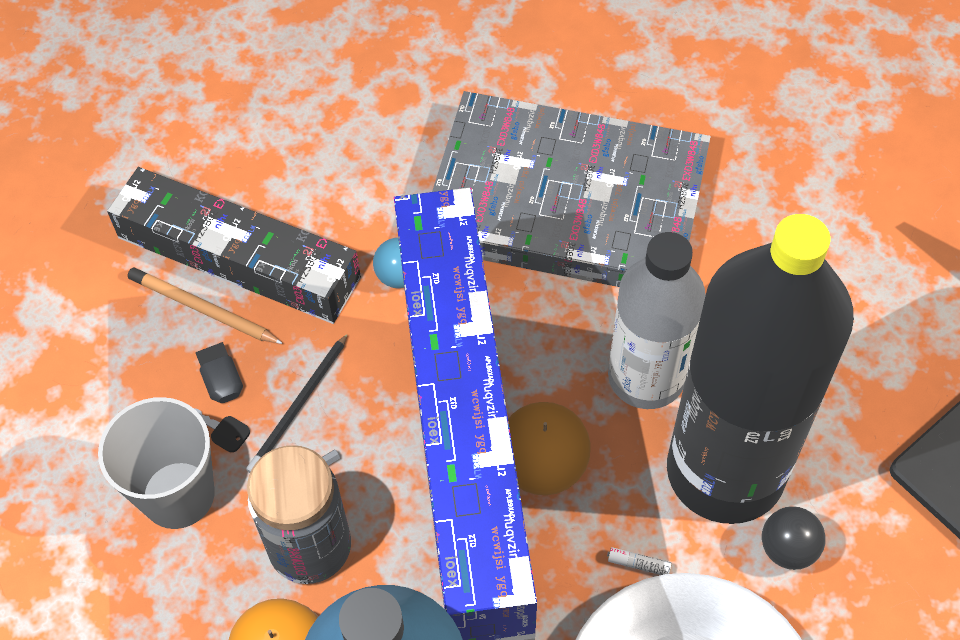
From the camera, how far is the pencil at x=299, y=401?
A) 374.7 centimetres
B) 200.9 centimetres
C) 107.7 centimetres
C
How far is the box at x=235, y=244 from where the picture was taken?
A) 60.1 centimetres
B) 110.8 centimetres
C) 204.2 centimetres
B
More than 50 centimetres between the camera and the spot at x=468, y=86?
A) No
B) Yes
B
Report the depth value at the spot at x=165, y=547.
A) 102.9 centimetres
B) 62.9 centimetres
A
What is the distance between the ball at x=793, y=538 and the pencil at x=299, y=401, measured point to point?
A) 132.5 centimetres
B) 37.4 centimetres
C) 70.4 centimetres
B
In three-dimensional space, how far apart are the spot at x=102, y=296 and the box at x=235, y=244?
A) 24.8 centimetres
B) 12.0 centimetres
B
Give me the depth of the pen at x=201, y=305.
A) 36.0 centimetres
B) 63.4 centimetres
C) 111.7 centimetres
C
